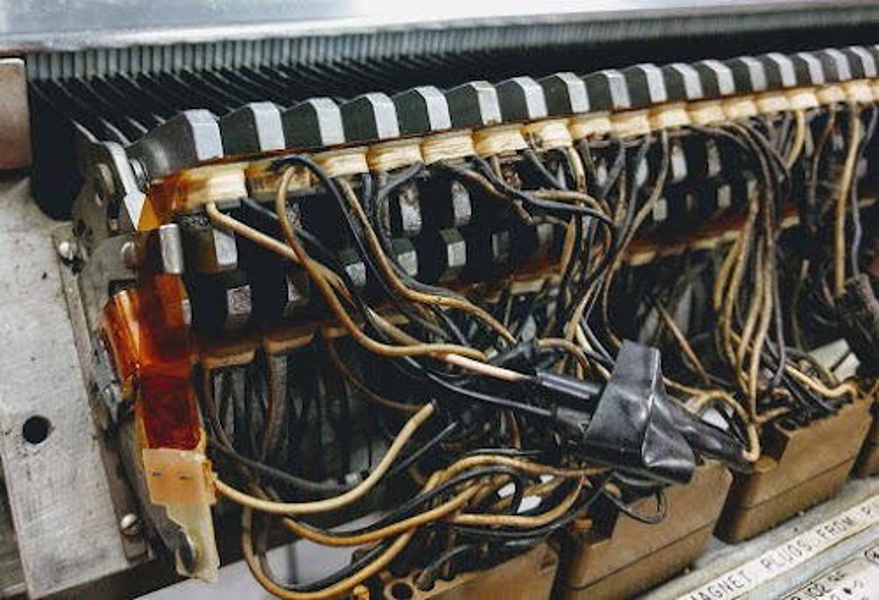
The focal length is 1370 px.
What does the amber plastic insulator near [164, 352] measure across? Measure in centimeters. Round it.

1 centimeter or so.

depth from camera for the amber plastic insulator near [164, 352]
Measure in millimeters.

About 262 millimeters.

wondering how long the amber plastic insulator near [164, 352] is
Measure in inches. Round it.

Probably 2 inches.

